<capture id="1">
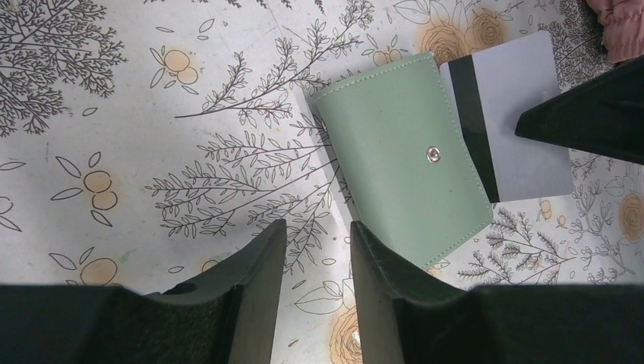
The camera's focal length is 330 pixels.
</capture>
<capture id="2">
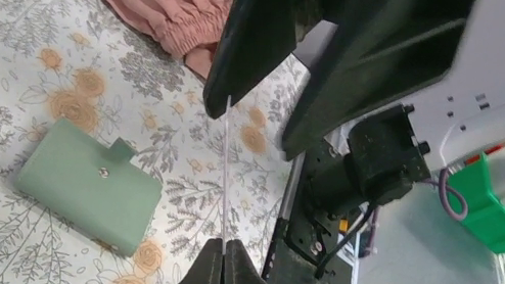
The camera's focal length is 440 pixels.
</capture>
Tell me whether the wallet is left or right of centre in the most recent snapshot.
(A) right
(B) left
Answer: (B) left
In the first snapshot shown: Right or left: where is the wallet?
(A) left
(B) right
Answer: (B) right
